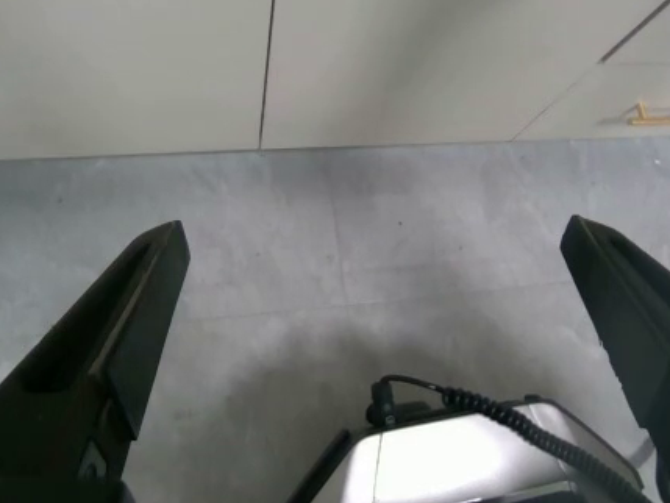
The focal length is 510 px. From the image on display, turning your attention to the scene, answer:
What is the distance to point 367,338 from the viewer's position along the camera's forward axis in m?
0.792

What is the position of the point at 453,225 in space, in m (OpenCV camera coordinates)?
(0.202, -0.045, 0.870)

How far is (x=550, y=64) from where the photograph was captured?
0.625 m

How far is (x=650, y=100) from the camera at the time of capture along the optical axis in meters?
0.769

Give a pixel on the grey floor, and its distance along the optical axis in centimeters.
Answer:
(358,267), 81.6 centimeters

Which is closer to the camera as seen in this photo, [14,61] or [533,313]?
[14,61]

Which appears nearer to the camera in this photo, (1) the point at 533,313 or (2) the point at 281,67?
(2) the point at 281,67

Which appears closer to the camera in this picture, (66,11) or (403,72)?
(66,11)

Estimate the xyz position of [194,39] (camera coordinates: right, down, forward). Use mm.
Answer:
(-132, -199, 479)

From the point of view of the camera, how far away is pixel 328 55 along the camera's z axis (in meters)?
0.538

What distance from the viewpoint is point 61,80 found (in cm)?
50.4

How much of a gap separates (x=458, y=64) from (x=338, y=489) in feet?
1.614

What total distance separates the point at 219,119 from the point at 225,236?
21.2 cm

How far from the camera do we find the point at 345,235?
2.703ft

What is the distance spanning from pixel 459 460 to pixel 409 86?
0.434 metres

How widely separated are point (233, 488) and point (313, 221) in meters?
0.409

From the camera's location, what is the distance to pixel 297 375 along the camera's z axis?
29.76 inches

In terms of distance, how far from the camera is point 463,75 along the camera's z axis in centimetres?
62.2
